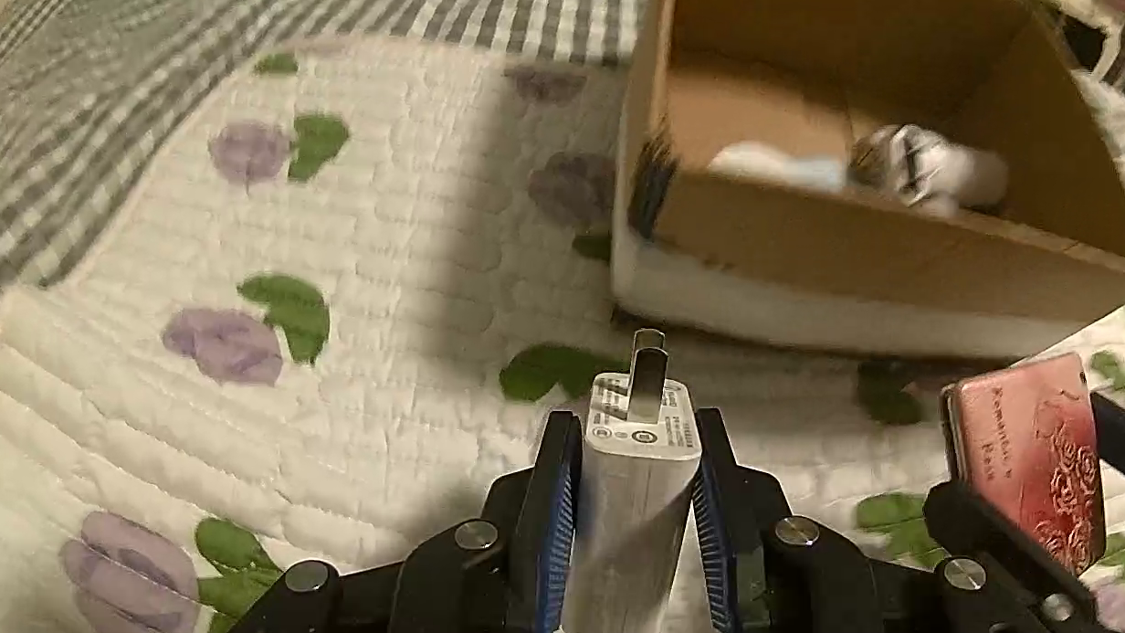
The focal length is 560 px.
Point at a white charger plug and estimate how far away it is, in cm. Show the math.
Location: (635, 511)
Edge pixels: (581, 481), (692, 494)
Span in the image = sqrt((692 - 581)**2 + (494 - 481)**2) = 112 px
Actual span ~ 2.1 cm
Depth = focal length * actual span / span in the image = 560 * 2.1 / 112 = 10.5 cm
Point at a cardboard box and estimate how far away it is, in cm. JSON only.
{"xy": [835, 246], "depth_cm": 15.2}
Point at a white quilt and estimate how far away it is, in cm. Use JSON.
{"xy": [379, 227], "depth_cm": 21.9}
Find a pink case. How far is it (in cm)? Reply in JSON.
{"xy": [1041, 465], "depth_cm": 11.6}
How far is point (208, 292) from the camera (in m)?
0.176
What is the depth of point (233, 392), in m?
0.151
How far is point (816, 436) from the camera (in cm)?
21.2
